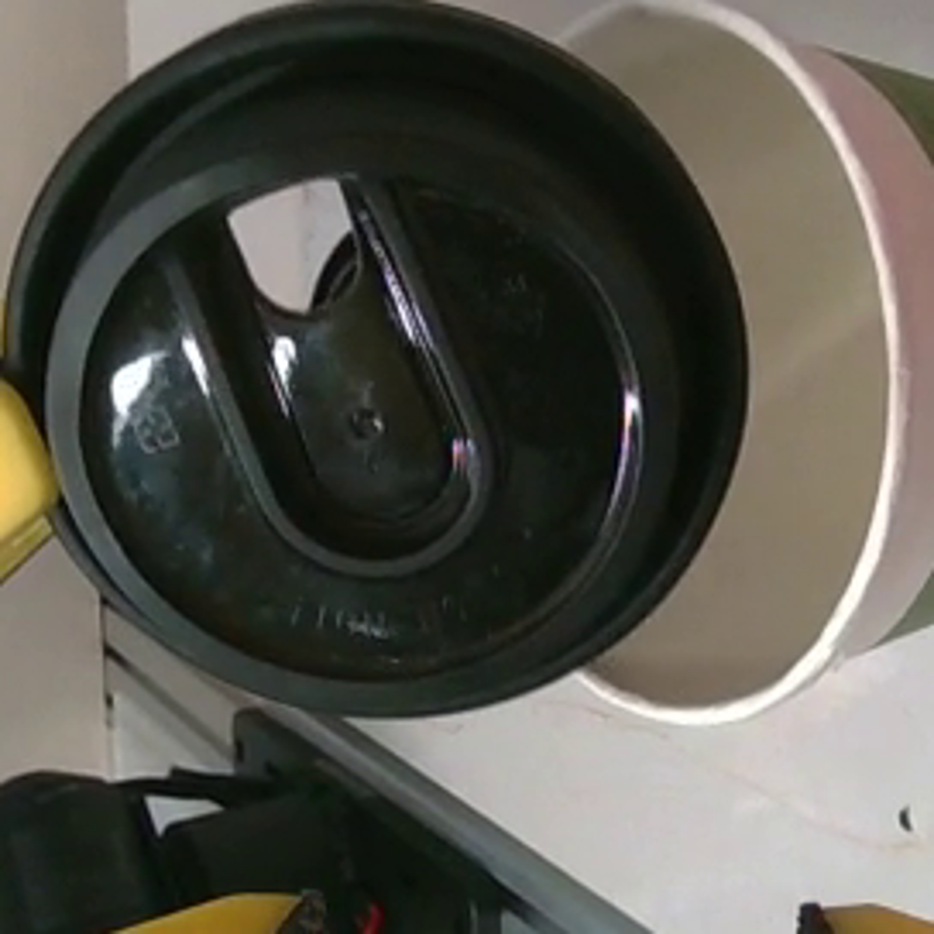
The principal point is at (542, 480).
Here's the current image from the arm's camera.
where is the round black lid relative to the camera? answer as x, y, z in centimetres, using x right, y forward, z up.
[-1.5, 15.3, -0.2]
